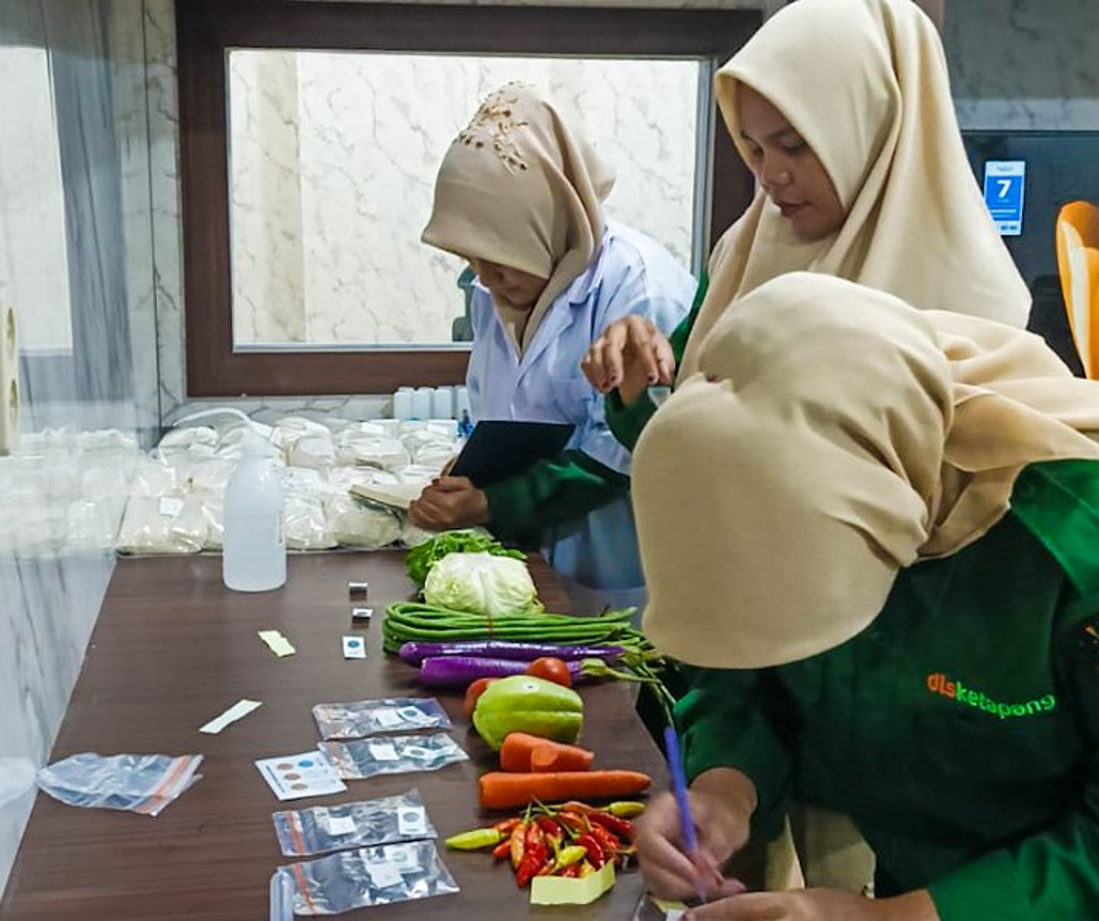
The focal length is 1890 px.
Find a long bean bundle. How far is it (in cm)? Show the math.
Pixel: (505, 627)
Endpoints: (386, 623), (643, 636)
Size in pixels = sqrt((643 - 386)**2 + (636 - 623)**2) = 257 px
True size ~ 27.2 cm
Depth = focal length * true size / size in pixels = 1890 * 27.2 / 257 = 200.0 cm
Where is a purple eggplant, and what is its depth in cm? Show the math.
Pixel: (507, 651)
Endpoints: (399, 650), (625, 653)
Size in pixels = sqrt((625 - 399)**2 + (653 - 650)**2) = 226 px
True size ~ 23.1 cm
Depth = focal length * true size / size in pixels = 1890 * 23.1 / 226 = 193.2 cm
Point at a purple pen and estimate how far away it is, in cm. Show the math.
Pixel: (683, 803)
Endpoints: (668, 726), (702, 900)
Size in pixels = sqrt((702 - 668)**2 + (900 - 726)**2) = 177 px
True size ~ 14.2 cm
Depth = focal length * true size / size in pixels = 1890 * 14.2 / 177 = 151.6 cm
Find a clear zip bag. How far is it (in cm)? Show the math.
Pixel: (361, 880)
Endpoints: (272, 892), (445, 868)
Size in pixels = sqrt((445 - 272)**2 + (892 - 868)**2) = 175 px
True size ~ 14.5 cm
Depth = focal length * true size / size in pixels = 1890 * 14.5 / 175 = 156.6 cm
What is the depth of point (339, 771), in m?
1.737
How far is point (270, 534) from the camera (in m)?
2.260
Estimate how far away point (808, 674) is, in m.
1.545
